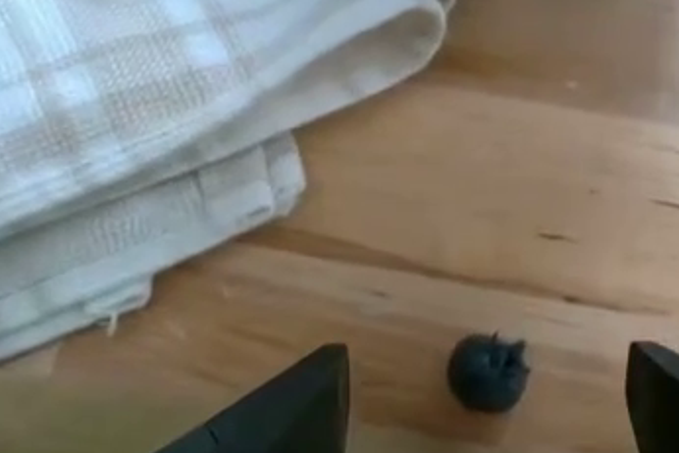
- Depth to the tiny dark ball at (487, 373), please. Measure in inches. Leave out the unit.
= 4.7
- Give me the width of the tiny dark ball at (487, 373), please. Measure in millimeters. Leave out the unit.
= 15
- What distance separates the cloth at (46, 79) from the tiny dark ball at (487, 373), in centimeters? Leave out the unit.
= 10.3
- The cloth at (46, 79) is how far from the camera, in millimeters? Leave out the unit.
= 124
